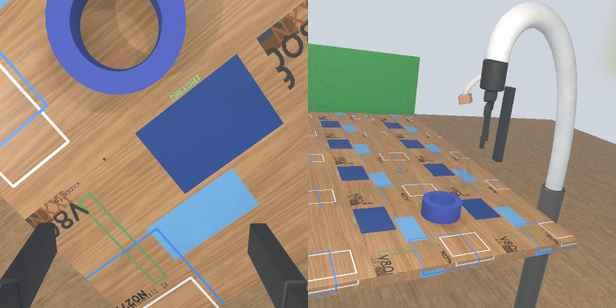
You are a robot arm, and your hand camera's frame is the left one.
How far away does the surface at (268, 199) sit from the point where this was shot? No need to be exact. 37 cm, roughly.
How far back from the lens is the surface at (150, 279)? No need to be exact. That's 39 cm.
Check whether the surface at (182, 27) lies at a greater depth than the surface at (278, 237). no
